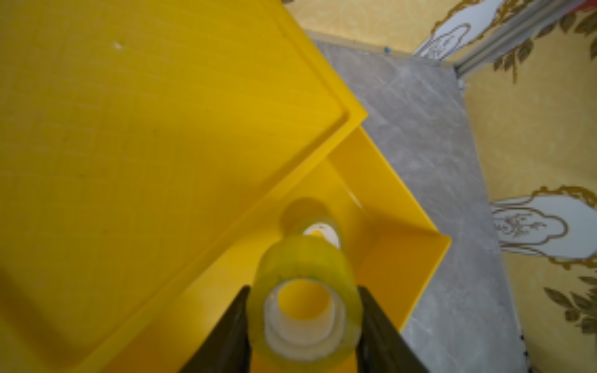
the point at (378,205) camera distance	18.2 cm
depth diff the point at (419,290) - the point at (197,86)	2.4 cm
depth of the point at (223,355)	6.2 cm
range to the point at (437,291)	40.1 cm
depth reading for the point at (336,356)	7.9 cm
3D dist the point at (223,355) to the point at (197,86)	10.8 cm
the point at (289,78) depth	12.5 cm
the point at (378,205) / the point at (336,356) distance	12.4 cm
